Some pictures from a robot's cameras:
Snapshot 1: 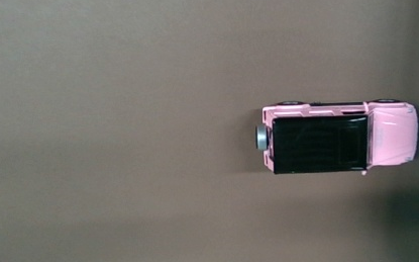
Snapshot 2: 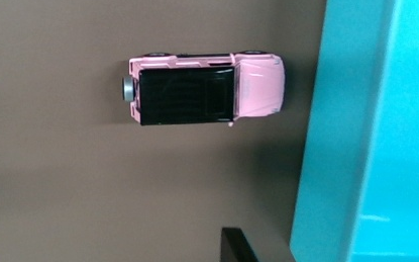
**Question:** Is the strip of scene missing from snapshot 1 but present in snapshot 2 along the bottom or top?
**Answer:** bottom

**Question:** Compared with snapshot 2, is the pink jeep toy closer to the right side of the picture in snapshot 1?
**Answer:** yes

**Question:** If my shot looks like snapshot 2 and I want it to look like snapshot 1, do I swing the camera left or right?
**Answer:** left

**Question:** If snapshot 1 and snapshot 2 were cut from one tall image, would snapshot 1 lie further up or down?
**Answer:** up

